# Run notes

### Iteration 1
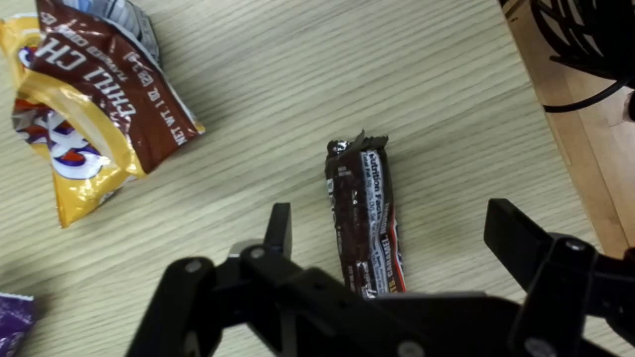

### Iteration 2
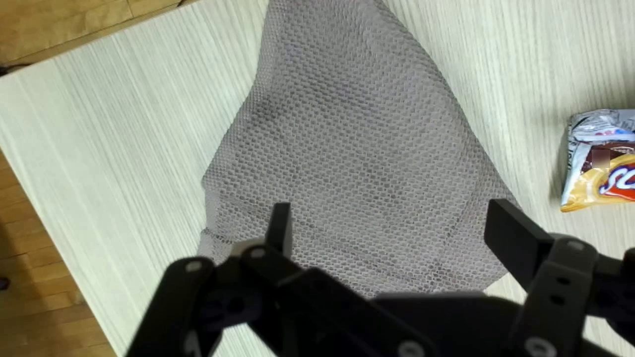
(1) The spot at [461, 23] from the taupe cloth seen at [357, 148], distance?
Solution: Roughly 13.0 cm.
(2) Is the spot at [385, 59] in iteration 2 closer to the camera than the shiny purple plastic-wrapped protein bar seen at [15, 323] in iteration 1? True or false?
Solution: False.
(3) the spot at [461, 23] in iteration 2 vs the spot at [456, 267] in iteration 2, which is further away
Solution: The spot at [456, 267] in iteration 2.
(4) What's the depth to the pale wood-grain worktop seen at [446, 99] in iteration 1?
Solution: Roughly 20.7 cm.
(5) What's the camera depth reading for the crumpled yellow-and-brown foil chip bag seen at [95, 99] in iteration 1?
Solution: Roughly 16.2 cm.
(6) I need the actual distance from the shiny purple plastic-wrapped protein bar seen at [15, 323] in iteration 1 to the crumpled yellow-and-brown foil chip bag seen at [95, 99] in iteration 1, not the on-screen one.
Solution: Roughly 14.1 cm.
